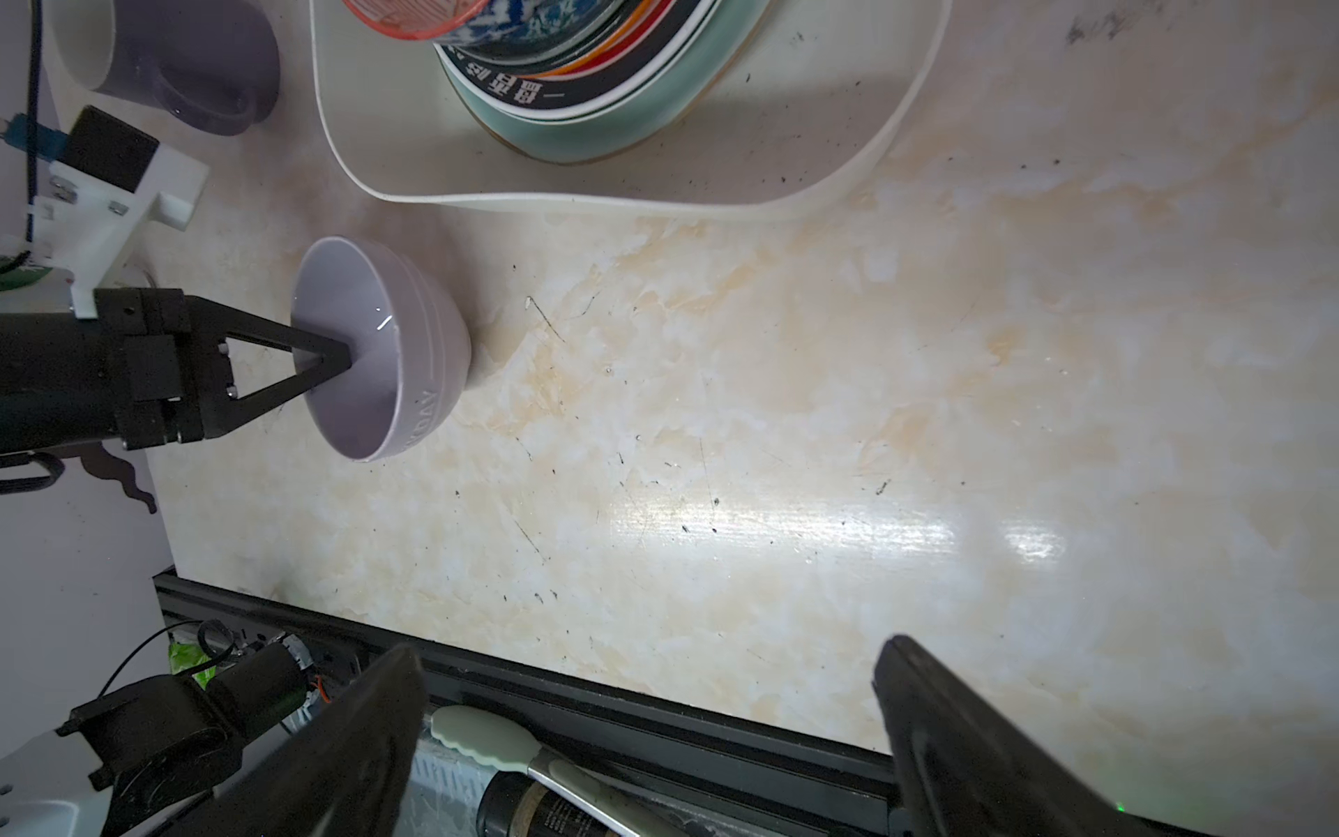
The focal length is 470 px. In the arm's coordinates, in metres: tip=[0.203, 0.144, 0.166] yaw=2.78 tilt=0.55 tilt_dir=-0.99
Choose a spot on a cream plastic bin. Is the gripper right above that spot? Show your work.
Cream plastic bin: at (802, 111)
Going straight down, the gripper lands at: (788, 461)
Offset right in the image ≈ 0.001 m
Offset up in the image ≈ 0.149 m
Image right, in the arm's axes = (cos(yaw), sin(yaw)) = (cos(2.78), sin(2.78)) = (-0.935, 0.354)
Image up, in the arm's axes = (-sin(yaw), cos(yaw)) = (-0.354, -0.935)
Move = offset right × image right + offset up × image up = 0.001 × (-0.935, 0.354) + 0.149 × (-0.354, -0.935) = (-0.054, -0.139) m
New position = tip + move = (0.203, 0.144) + (-0.054, -0.139) = (0.149, 0.005) m
Length of the move = √((-0.054)² + (-0.139)²) = 0.149 m
Lined up (within 0.02 m)? 0.149 ≥ 0.02, so no
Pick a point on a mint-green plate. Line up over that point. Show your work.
Mint-green plate: at (583, 141)
Going straight down, the gripper lands at: (788, 461)
Offset right in the image ≈ -0.091 m
Offset up in the image ≈ 0.142 m
Image right, in the arm's axes = (cos(yaw), sin(yaw)) = (cos(2.78), sin(2.78)) = (-0.935, 0.354)
Image up, in the arm's axes = (-sin(yaw), cos(yaw)) = (-0.354, -0.935)
Move = offset right × image right + offset up × image up = -0.091 × (-0.935, 0.354) + 0.142 × (-0.354, -0.935) = (0.035, -0.165) m
New position = tip + move = (0.203, 0.144) + (0.035, -0.165) = (0.238, -0.021) m
Length of the move = √(0.035² + (-0.165)²) = 0.169 m
Already lined up (within 0.02 m)? 0.169 ≥ 0.02, so no
